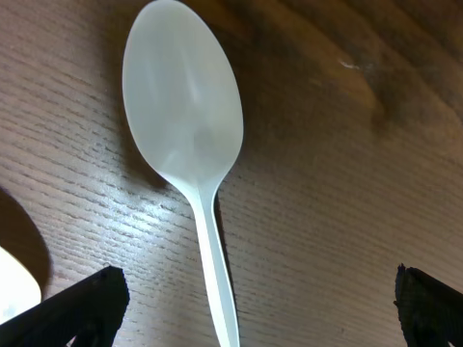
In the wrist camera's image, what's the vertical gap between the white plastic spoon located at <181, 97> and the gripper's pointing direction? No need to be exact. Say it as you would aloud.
two inches up
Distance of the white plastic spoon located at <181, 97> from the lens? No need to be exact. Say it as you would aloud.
four inches
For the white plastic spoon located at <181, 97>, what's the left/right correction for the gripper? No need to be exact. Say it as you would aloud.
one inch to the left
